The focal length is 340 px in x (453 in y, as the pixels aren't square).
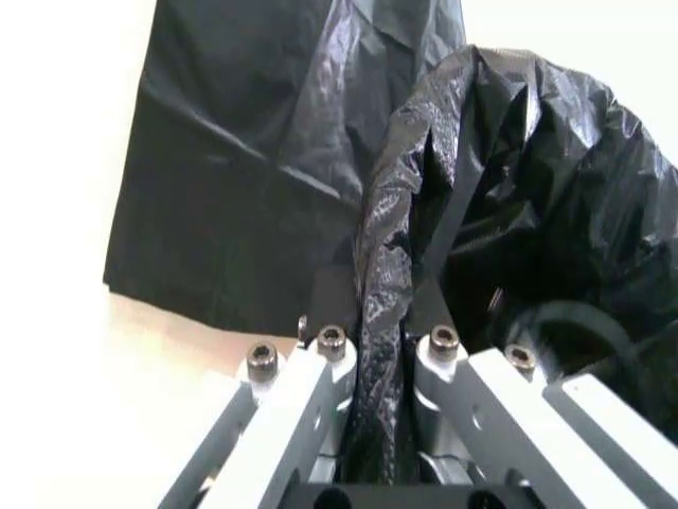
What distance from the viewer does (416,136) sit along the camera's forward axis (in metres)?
0.119

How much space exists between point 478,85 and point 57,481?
1.500 ft

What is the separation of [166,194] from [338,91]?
151mm

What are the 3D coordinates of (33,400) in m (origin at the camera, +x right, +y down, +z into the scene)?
(-0.276, 0.099, 0.311)

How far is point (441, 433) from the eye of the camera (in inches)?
3.46

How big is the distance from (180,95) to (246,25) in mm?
60

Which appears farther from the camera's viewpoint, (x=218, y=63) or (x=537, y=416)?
(x=218, y=63)

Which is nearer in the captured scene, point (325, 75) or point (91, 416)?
point (325, 75)

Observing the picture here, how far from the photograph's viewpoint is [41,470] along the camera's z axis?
1.098 feet

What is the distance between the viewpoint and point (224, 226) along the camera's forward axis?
27.4cm

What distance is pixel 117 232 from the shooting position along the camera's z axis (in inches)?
10.15

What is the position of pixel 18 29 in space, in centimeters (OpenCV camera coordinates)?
(-21.5, -11.7, 23.2)

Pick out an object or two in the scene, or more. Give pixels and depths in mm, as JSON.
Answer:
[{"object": "bag", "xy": [387, 308], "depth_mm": 98}]

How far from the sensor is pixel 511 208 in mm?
156

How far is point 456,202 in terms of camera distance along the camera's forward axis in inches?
5.38

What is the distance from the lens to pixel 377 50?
296 millimetres

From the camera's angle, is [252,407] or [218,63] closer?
[252,407]

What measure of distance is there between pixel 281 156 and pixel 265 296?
97 millimetres
